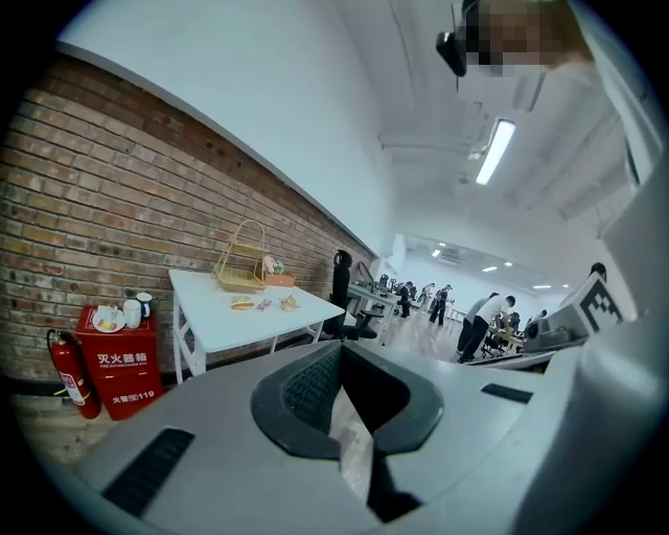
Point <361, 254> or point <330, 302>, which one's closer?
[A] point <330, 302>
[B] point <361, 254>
[A]

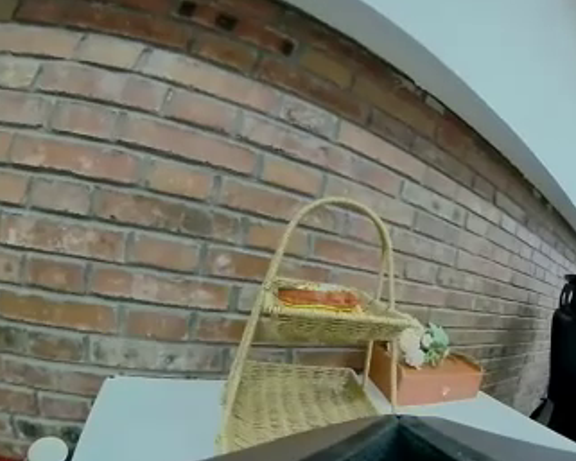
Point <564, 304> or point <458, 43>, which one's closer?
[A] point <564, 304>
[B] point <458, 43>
[B]

